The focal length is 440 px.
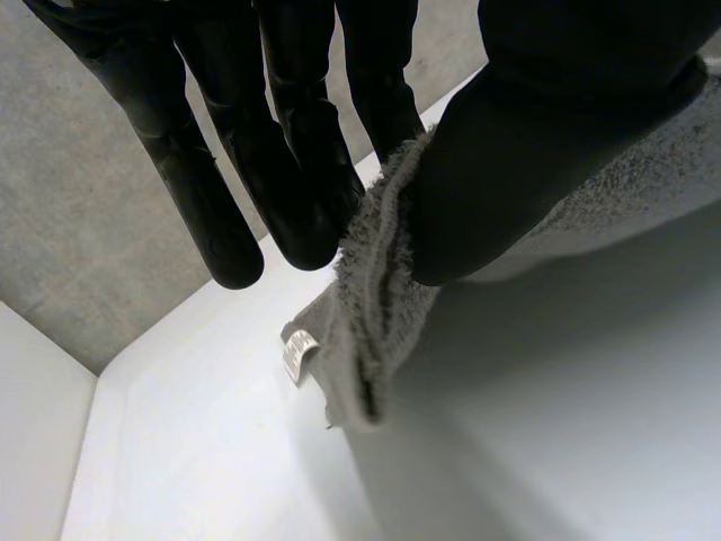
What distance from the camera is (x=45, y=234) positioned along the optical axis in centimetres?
64.6

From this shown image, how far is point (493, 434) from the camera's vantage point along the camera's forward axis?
0.246 metres

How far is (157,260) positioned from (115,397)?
0.738 ft

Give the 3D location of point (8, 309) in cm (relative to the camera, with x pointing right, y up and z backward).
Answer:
(-51.5, -5.1, -63.9)

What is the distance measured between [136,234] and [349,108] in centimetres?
41.6

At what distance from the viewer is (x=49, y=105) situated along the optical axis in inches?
23.91

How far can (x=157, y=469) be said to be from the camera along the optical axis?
1.352 ft

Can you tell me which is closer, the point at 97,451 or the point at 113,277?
the point at 97,451

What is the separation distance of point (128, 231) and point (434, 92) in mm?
596

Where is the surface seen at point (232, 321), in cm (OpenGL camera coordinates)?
(-16.8, -6.2, -57.5)

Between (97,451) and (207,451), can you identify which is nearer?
(207,451)

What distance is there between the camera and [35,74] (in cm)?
59.3

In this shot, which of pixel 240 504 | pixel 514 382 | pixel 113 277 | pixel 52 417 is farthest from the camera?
pixel 113 277

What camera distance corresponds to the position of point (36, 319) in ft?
2.197

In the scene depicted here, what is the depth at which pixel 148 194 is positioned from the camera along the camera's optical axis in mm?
688

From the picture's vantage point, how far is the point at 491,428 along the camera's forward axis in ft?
0.817

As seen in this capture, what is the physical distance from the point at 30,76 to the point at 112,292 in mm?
321
